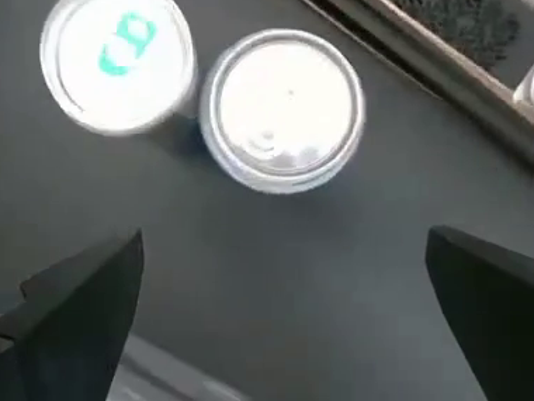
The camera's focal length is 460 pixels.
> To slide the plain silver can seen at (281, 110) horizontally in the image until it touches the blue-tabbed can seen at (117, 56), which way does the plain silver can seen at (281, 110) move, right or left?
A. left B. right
A.
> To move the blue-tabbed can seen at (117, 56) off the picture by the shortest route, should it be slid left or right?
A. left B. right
A.
